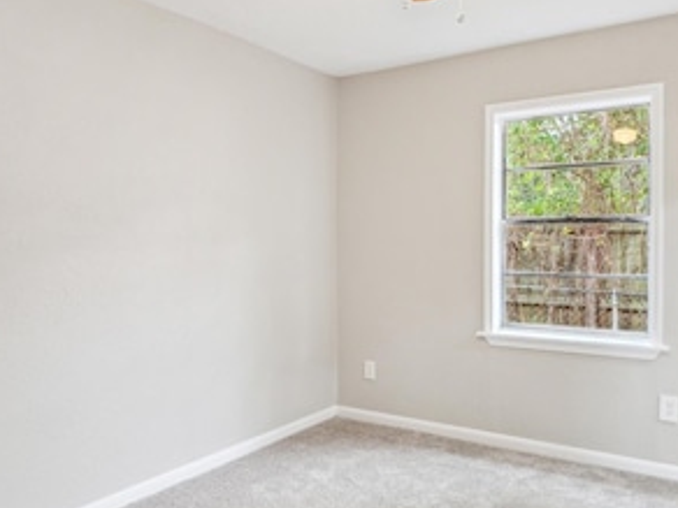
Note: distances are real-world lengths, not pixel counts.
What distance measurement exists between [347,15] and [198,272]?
1587mm

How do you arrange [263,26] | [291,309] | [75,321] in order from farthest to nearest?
[291,309] → [263,26] → [75,321]

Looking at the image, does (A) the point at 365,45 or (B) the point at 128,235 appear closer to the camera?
(B) the point at 128,235

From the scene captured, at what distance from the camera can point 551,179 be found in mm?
3645

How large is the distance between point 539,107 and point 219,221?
1.99 meters

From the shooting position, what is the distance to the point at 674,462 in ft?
10.3

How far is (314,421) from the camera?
4.21m

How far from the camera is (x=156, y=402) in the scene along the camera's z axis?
3.18 metres

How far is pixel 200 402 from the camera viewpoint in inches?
135

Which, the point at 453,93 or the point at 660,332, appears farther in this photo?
the point at 453,93

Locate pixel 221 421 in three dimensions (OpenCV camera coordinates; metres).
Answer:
(-0.65, 0.94, 3.54)

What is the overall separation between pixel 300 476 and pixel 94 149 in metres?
1.95

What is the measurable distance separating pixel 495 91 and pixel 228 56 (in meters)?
1.61

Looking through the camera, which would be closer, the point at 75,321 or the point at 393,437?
the point at 75,321

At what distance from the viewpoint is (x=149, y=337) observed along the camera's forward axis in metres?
3.14

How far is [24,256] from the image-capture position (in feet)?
8.61

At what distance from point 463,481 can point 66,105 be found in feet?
8.69

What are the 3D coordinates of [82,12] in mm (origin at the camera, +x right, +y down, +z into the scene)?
(-1135, -1083, 2808)

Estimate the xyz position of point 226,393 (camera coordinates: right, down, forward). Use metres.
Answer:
(-0.63, 0.79, 3.58)

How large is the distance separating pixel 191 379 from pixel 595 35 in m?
2.93

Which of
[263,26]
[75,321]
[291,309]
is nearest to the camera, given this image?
[75,321]

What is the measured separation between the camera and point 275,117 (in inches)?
153

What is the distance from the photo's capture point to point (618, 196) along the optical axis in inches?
134
